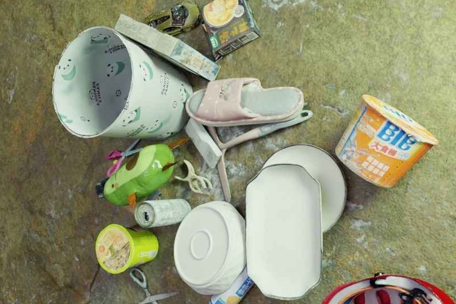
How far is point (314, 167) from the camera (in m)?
1.023
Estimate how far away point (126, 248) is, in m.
1.168
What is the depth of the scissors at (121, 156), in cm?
131.0
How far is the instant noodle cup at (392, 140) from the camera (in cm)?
91.6
